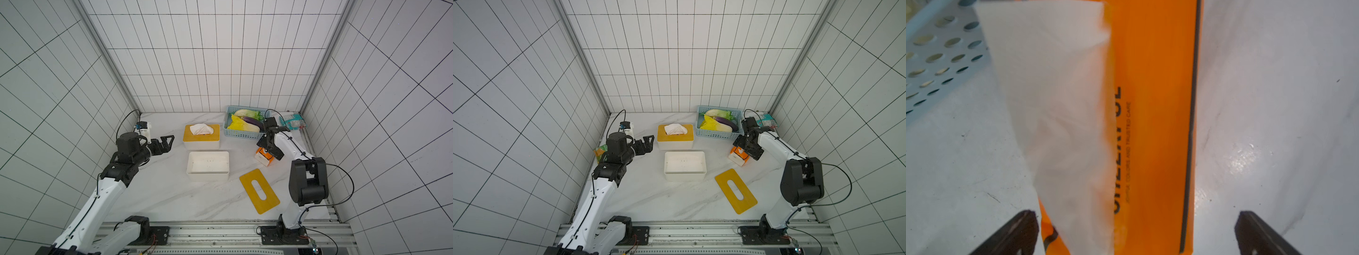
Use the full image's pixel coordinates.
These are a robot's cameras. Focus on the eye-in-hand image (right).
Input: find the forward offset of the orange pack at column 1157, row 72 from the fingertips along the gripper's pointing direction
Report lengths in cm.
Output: 2.6cm.
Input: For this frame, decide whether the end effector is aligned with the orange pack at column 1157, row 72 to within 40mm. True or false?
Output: False.
